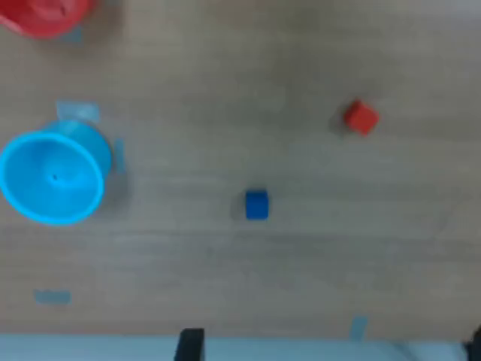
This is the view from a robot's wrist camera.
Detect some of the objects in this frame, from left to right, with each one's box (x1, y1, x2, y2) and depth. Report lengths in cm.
1. blue cup: [0, 120, 112, 226]; 51.7 cm
2. red cup: [0, 0, 96, 38]; 43.5 cm
3. blue cube: [246, 190, 269, 220]; 51.6 cm
4. red cube: [344, 100, 380, 135]; 47.8 cm

